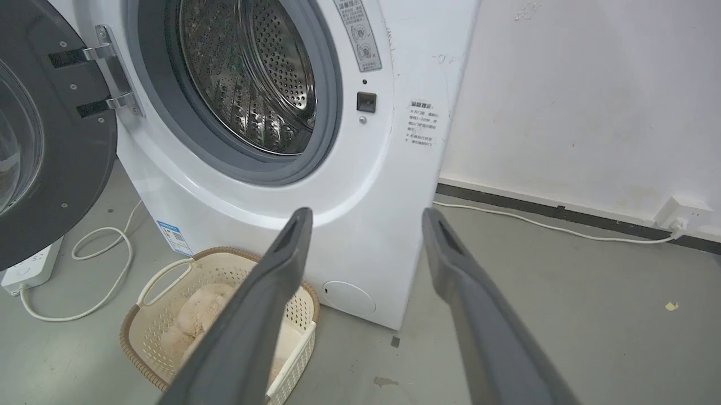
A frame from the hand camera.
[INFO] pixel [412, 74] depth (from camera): 10.4 inches
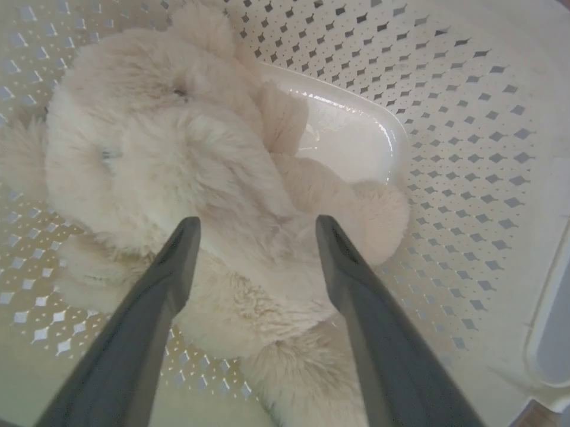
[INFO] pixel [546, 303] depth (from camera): 5.9 inches
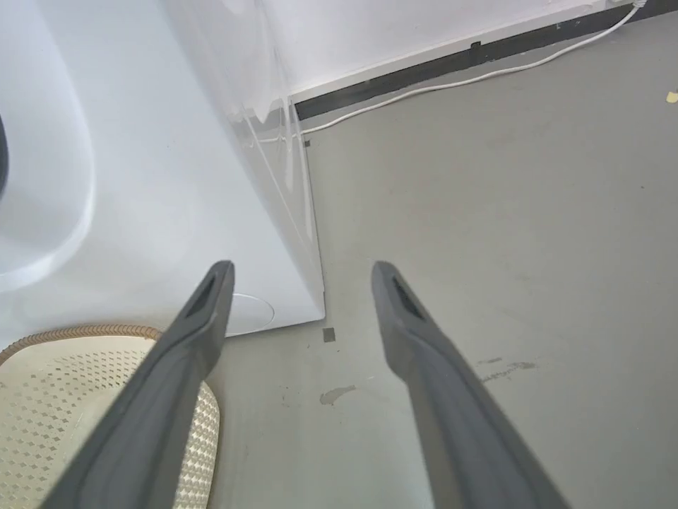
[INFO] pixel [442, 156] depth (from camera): 25.2 inches
